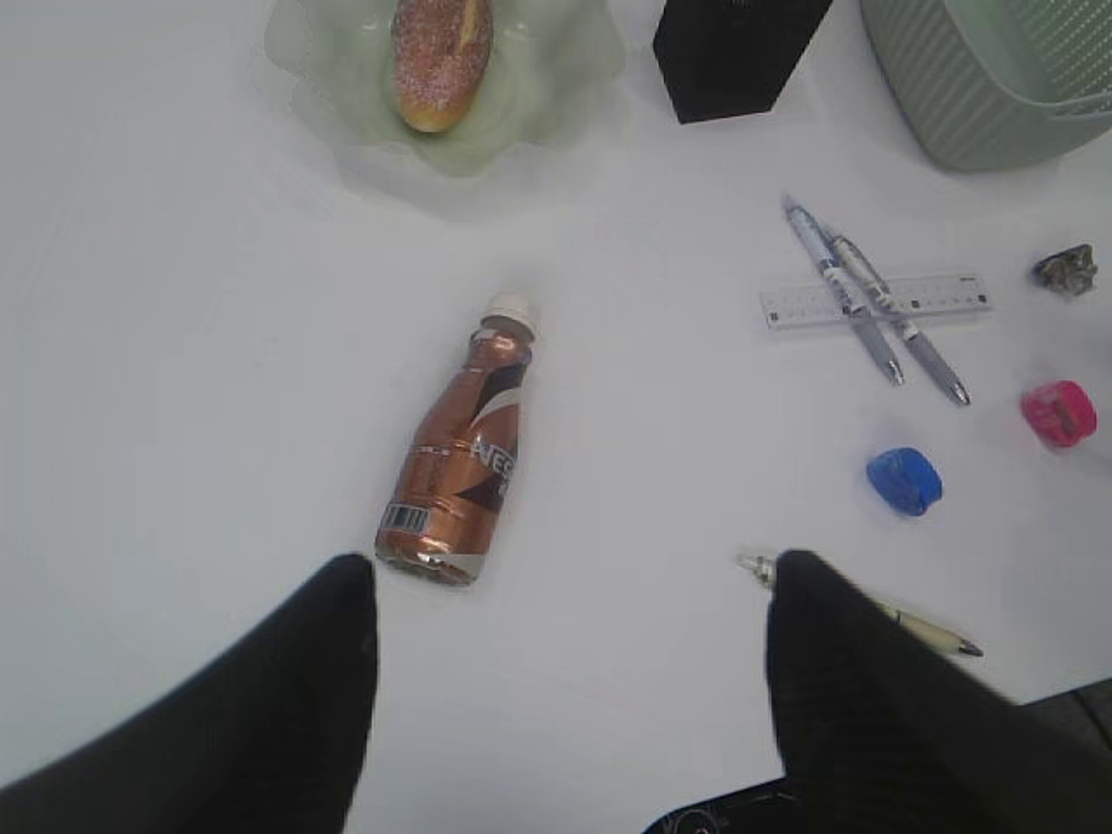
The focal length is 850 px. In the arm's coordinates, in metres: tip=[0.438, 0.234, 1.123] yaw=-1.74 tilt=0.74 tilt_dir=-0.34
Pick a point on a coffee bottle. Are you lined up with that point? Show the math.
Coffee bottle: at (464, 471)
Spot straight below the gripper: (460, 684)
Offset right in the image ≈ -0.005 m
Offset up in the image ≈ 0.102 m
Image right, in the arm's axes = (cos(yaw), sin(yaw)) = (cos(-1.74), sin(-1.74)) = (-0.168, -0.986)
Image up, in the arm's axes = (-sin(yaw), cos(yaw)) = (0.986, -0.168)
Move = offset right × image right + offset up × image up = -0.005 × (-0.168, -0.986) + 0.102 × (0.986, -0.168) = (0.101, -0.012) m
New position = tip + move = (0.438, 0.234) + (0.101, -0.012) = (0.539, 0.222) m
Distance to move = √(0.101² + (-0.012)²) = 0.102 m
Lined up (within 0.02 m)? 0.102 ≥ 0.02, so no
